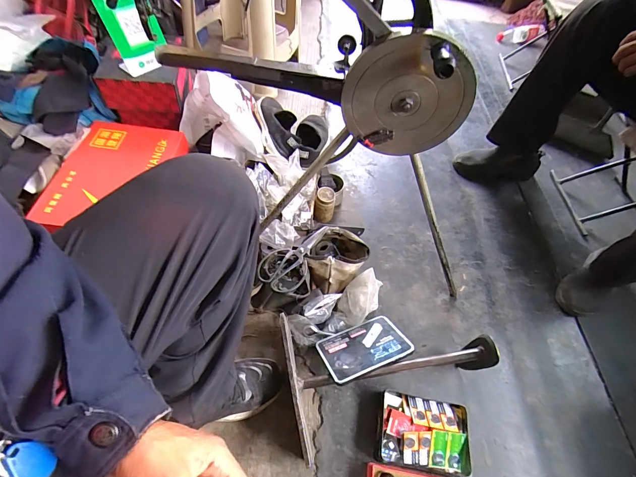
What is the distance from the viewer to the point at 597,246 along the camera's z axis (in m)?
0.840

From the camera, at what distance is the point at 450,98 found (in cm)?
42.1

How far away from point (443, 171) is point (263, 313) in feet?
2.197

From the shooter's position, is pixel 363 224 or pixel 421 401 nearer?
pixel 421 401

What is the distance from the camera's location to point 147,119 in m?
0.796

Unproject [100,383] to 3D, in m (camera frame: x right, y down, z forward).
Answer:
(-0.175, 0.117, 0.264)

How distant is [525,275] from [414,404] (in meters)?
0.446

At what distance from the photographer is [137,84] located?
2.360 feet

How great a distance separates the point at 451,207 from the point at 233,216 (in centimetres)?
72.0

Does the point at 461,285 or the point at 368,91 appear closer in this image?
the point at 368,91

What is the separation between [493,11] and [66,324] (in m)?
1.814

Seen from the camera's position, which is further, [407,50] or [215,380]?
[215,380]

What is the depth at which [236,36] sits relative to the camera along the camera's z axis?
1.359 meters

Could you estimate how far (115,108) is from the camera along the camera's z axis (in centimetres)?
76.1

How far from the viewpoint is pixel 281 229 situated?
69.7 cm

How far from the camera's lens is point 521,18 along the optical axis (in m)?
1.463

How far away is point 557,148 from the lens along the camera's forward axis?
105.9cm

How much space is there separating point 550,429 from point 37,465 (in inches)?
30.92

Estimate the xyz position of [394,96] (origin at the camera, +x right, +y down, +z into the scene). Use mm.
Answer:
(100, -185, 428)

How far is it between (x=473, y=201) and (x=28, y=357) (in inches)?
37.80

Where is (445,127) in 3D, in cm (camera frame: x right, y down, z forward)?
(17.6, -15.3, 45.3)

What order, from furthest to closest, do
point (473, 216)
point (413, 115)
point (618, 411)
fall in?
point (473, 216)
point (618, 411)
point (413, 115)

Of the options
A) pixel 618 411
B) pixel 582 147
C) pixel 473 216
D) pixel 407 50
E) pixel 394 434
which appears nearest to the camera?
pixel 407 50
